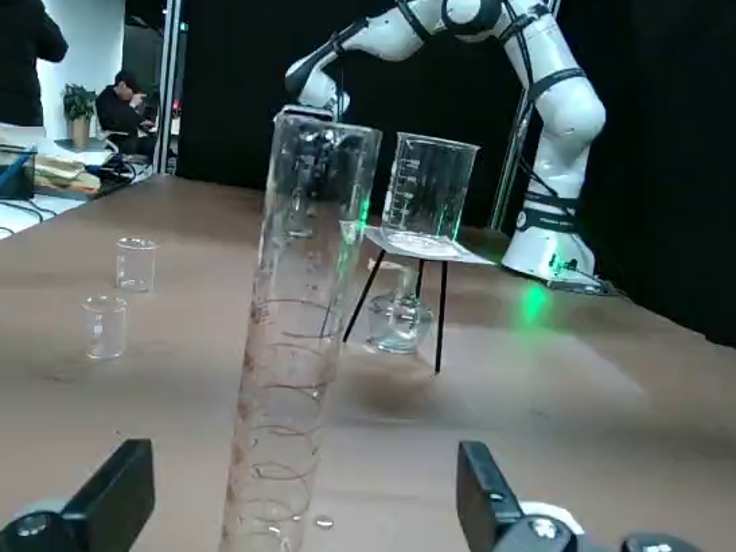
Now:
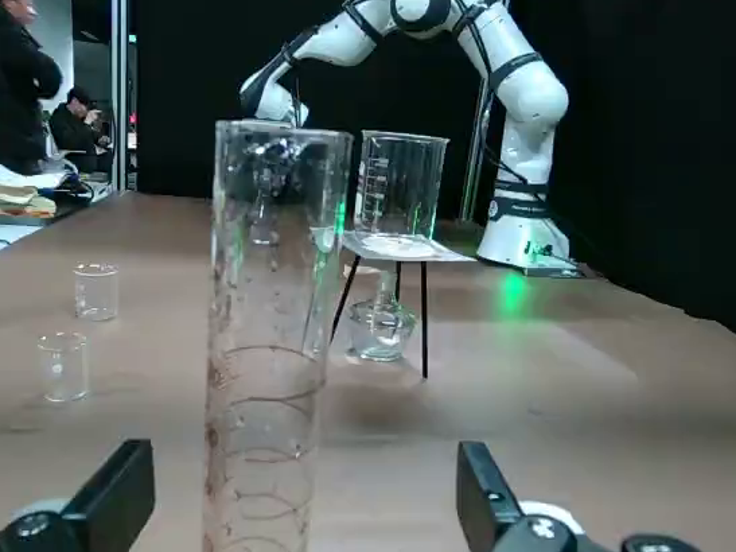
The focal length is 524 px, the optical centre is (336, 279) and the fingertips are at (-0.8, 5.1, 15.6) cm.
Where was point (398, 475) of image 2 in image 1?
[403, 456]
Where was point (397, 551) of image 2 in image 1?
[396, 519]
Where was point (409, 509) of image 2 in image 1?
[410, 485]
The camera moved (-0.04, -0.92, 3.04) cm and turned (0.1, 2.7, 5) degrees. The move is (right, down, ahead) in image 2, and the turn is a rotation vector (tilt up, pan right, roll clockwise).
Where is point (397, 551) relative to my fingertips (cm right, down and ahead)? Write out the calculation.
Same point in image 1: (396, 519)
Lens distortion: small
Corrected for the turn = (396, 519) rotated by (-0.1, -2.7, -5) degrees = (392, 514)
Parallax in y = 514 - 551 = -37 px
Pixels from centre = 514 - 279 = 235 px
Depth = (focal length * move down - pixels from centre * move ahead) / parallax = (524 * (-0.92) - 235 * 3.04) / (-37) = (-482.08 - 714.4) / (-37) = -1196.48 / (-37) = 32.3 cm
Right of the camera ~ 3.8 cm
Down from the camera ~ 16.9 cm
From the fingertips = (right, down, depth) - fingertips = (3.8, 16.9, 32.3) - (-0.8, 5.1, 15.6) = (4.6, 11.8, 16.7) cm
Between the fingers? no
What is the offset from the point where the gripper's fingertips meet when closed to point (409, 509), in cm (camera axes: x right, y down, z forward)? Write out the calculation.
Same point in image 1: (410, 485)
Lens distortion: small
Corrected for the turn = (410, 485) rotated by (-0.1, -2.7, -5) degrees = (403, 479)
Parallax in y = 479 - 509 = -30 px
Pixels from centre = 479 - 279 = 200 px
Depth = (focal length * move down - pixels from centre * move ahead) / parallax = (524 * (-0.92) - 200 * 3.04) / (-30) = (-482.08 - 608) / (-30) = -1090.08 / (-30) = 36.3 cm
Right of the camera ~ 5.1 cm
Down from the camera ~ 16.1 cm
From the fingertips = (right, down, depth) - fingertips = (5.1, 16.1, 36.3) - (-0.8, 5.1, 15.6) = (5.9, 11.0, 20.7) cm
Between the fingers? no
